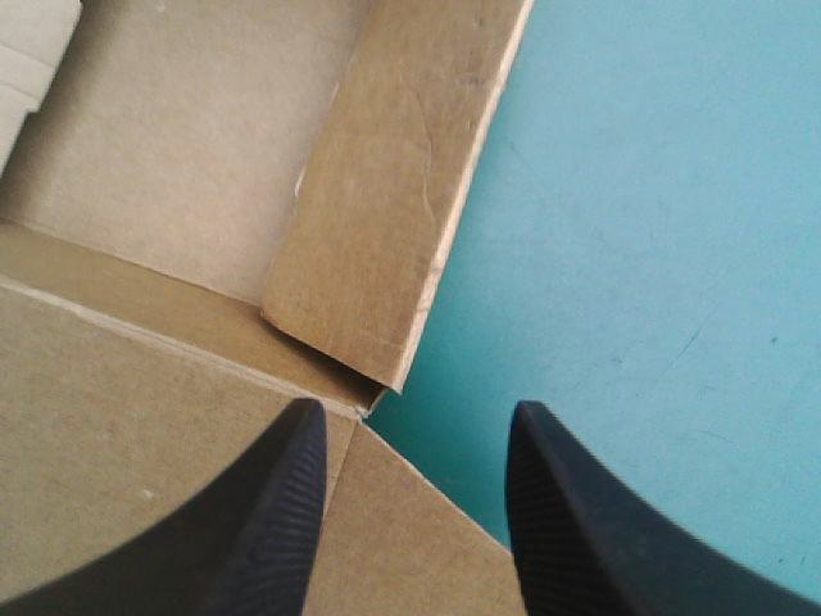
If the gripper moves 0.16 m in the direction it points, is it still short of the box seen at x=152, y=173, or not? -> yes
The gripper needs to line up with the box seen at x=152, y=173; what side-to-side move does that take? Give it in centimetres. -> left: 13.5
